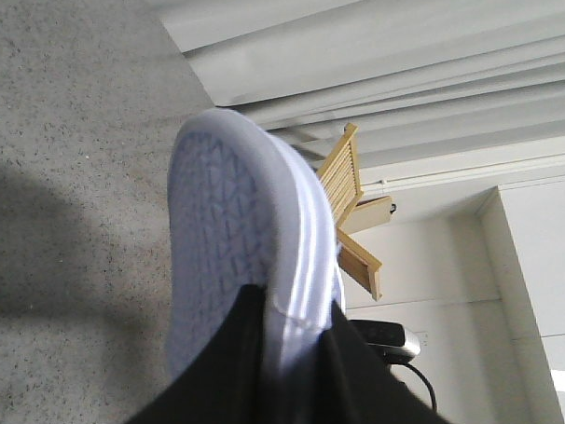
distance camera the surface at x=348, y=28
[centimeters] Answer: 75.3
The surface at x=349, y=198 vs the surface at x=197, y=133: is the first one farther from the camera? Return a boolean. Answer: true
distance camera the surface at x=243, y=287
[centimeters] Answer: 11.4
The surface at x=110, y=294 is how far from the camera? [centimeters] Answer: 45.6
Please report the distance between the lens and the surface at x=85, y=82. [centimeters] Answer: 45.9
Tell me how far into the scene the surface at x=104, y=7 sits, measured from the camera. [centimeters] Answer: 51.9
